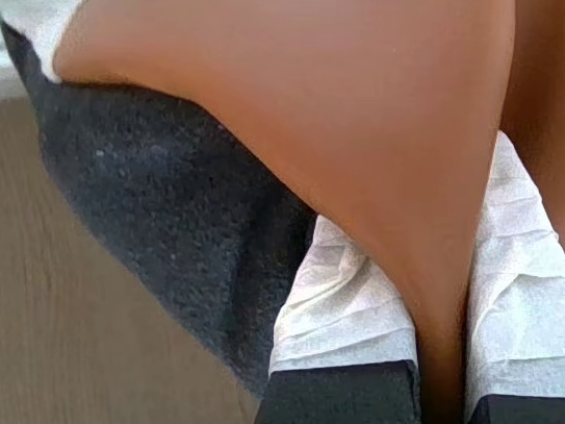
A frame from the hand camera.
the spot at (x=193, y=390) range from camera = 769 millimetres
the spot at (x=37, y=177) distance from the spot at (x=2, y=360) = 188 millimetres
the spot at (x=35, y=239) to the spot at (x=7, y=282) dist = 51 millimetres
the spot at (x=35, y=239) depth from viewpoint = 743 millimetres
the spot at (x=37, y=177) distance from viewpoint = 748 millimetres
